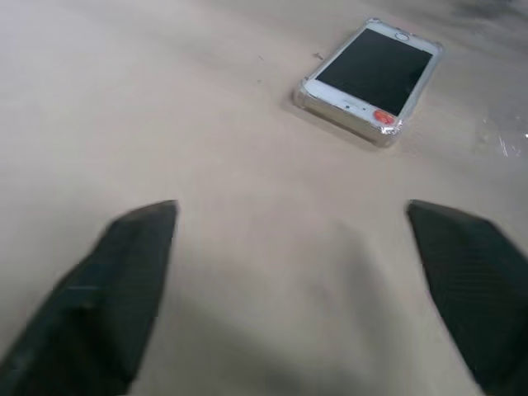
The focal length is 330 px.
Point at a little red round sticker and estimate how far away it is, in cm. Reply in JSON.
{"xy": [384, 117], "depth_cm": 16.8}
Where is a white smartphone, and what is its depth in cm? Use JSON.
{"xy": [367, 88], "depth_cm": 18.1}
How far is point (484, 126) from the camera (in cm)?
18.5
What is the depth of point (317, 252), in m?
0.12
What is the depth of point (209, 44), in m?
0.19
